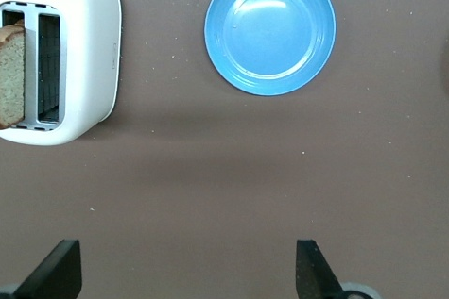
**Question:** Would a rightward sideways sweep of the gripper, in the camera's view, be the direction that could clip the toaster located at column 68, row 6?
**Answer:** no

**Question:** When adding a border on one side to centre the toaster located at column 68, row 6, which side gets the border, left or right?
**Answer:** left

